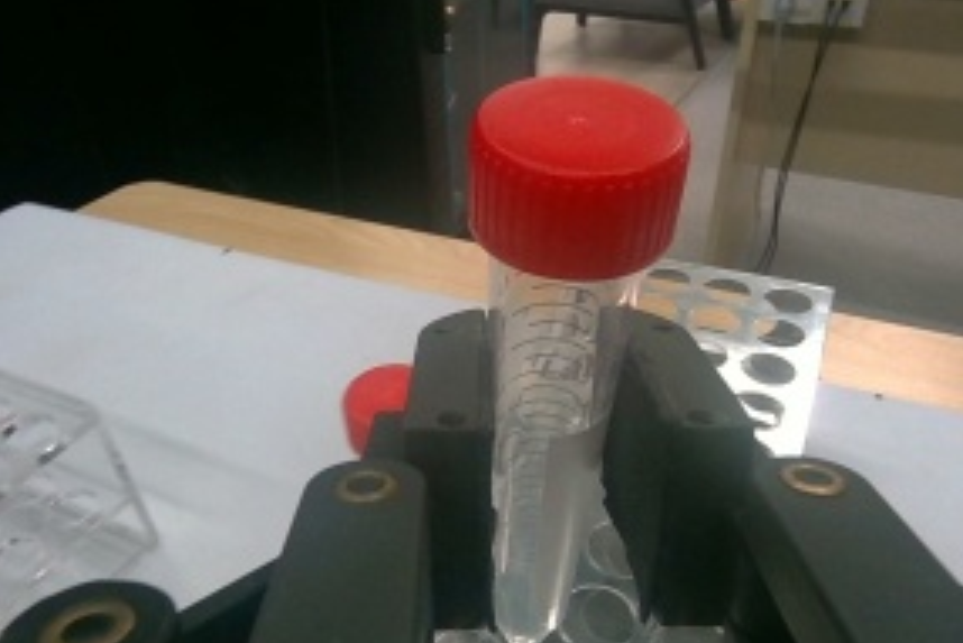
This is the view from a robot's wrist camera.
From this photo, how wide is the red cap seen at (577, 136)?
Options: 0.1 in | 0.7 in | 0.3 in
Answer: 0.7 in
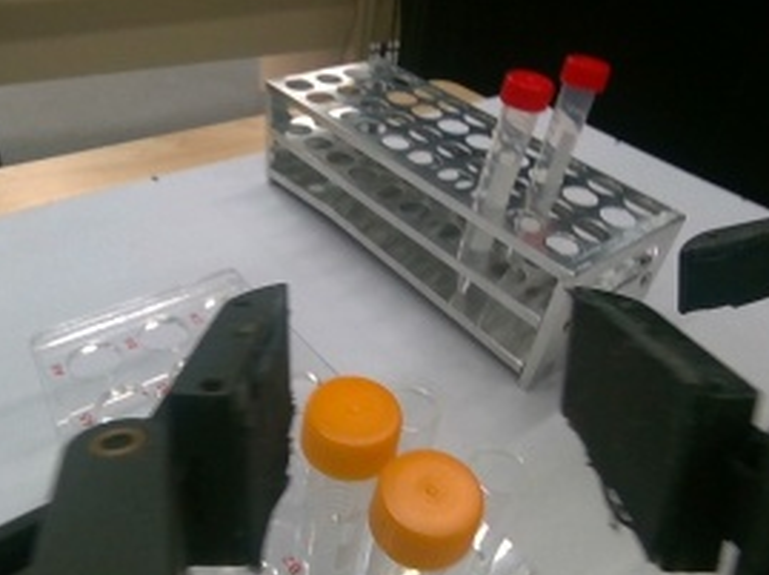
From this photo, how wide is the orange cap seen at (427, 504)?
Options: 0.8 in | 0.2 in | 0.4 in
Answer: 0.8 in
